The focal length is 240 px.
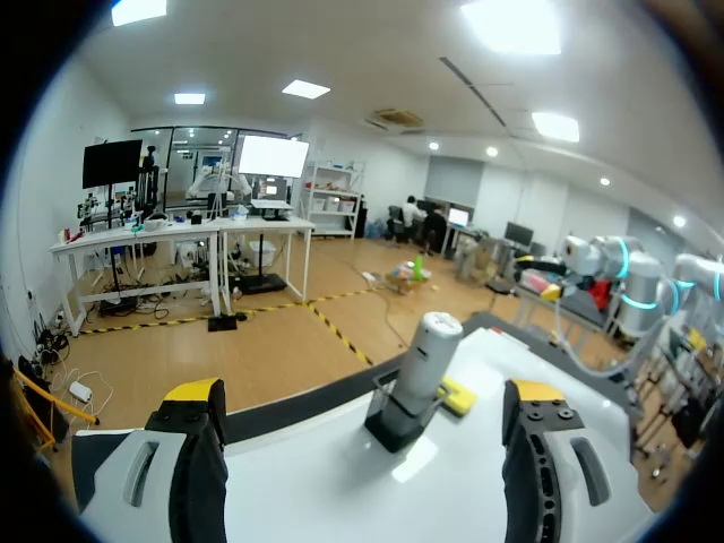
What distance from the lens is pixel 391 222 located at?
5.123 meters

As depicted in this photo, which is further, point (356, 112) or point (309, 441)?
point (356, 112)

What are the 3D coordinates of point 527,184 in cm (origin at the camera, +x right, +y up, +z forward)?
(314.4, 187.0, 367.8)

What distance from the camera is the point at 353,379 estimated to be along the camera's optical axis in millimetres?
406

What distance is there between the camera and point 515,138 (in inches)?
110.65

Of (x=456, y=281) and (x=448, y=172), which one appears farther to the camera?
(x=448, y=172)

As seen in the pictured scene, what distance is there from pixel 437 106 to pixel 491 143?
127.6 centimetres

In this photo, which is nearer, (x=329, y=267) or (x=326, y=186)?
(x=329, y=267)

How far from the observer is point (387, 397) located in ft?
0.839

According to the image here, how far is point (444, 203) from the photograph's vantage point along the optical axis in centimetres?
517.9

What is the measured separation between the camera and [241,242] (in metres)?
2.914

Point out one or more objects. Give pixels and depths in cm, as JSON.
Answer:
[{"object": "probe", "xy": [422, 360], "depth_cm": 23.4}]

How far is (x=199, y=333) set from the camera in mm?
1432

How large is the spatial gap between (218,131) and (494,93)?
5.292m

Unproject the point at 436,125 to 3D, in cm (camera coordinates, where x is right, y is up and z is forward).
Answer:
(120.6, 273.5, 346.7)

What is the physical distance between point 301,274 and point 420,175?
426.8 cm

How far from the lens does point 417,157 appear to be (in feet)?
17.355

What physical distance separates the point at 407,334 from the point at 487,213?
3.733 metres
